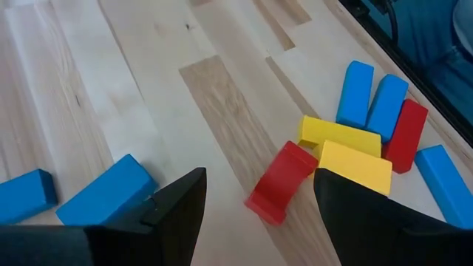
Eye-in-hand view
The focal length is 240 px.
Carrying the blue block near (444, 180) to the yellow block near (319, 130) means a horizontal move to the left in the frame.
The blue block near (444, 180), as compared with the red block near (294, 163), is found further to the right in the image.
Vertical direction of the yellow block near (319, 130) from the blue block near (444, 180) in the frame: up
